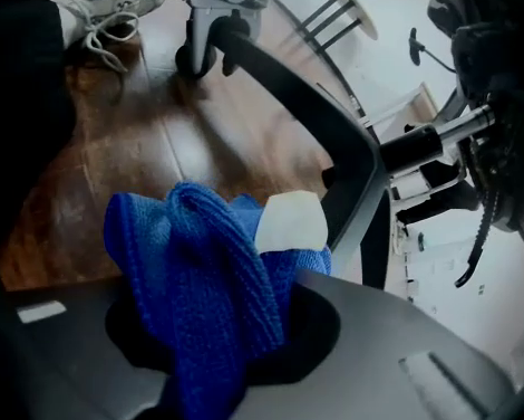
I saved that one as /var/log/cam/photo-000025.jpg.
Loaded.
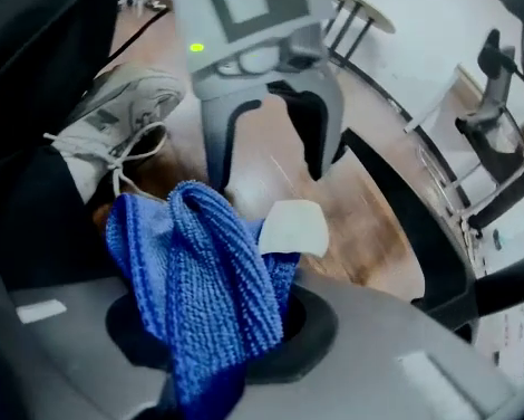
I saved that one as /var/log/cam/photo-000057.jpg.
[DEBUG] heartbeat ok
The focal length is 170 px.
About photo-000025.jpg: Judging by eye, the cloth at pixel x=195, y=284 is 0.083 meters from the camera.
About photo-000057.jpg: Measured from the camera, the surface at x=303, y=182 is 0.313 meters away.
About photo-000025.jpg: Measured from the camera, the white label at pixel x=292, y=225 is 0.109 meters away.
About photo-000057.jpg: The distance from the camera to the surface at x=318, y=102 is 0.121 meters.
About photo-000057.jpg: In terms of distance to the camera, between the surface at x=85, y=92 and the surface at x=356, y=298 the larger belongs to the surface at x=85, y=92.
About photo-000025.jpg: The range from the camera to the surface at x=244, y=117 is 0.283 meters.
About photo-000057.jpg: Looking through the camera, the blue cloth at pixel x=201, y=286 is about 0.065 meters away.
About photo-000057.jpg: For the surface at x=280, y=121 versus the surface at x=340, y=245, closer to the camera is the surface at x=340, y=245.
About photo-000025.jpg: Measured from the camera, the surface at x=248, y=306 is 0.085 meters away.
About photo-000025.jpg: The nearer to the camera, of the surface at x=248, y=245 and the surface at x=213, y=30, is the surface at x=248, y=245.
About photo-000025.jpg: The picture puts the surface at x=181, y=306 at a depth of 0.078 meters.
